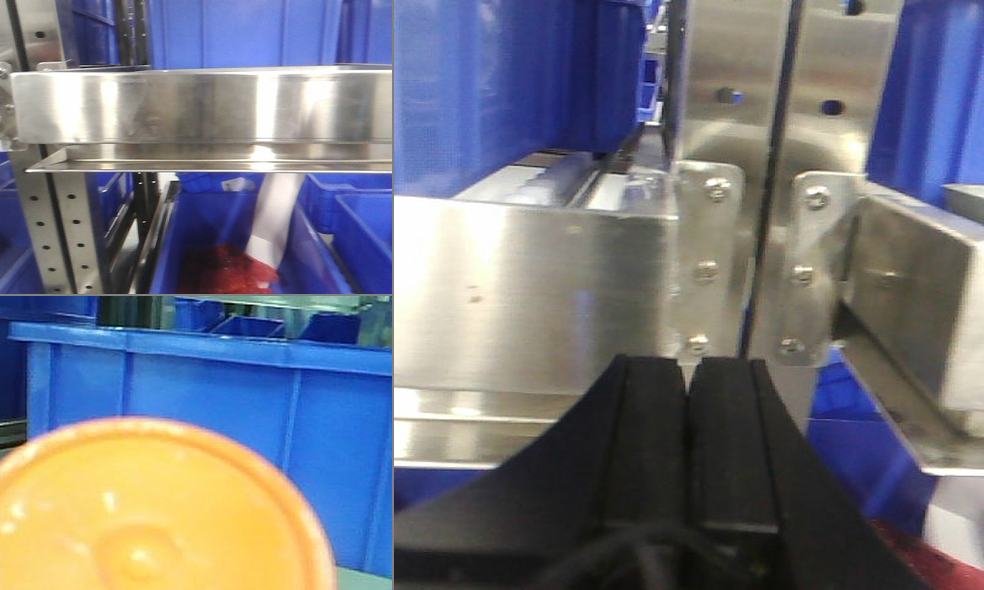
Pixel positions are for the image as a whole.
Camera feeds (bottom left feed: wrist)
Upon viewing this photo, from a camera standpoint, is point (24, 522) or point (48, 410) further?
point (48, 410)

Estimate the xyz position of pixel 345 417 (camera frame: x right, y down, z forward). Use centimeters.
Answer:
(9.8, -1.6, 48.0)

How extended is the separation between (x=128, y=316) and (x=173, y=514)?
79.2 centimetres

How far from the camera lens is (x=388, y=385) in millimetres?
466

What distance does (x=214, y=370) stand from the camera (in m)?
0.508

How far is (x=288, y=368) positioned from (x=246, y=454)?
395mm

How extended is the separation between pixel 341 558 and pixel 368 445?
83mm

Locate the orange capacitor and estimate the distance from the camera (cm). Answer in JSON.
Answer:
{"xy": [141, 574], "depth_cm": 8.7}

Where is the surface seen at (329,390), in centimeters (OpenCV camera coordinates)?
(8.8, -3.4, 48.1)

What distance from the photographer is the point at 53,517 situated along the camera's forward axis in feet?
0.295

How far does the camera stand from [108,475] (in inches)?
3.74

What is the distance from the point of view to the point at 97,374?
1.774 feet

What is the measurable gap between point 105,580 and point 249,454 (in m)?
0.029

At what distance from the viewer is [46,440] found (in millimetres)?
97

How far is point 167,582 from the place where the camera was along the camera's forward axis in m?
0.087

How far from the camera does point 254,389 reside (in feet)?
1.640

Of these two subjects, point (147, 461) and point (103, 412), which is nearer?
point (147, 461)

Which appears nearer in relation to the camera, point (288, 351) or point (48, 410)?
point (288, 351)
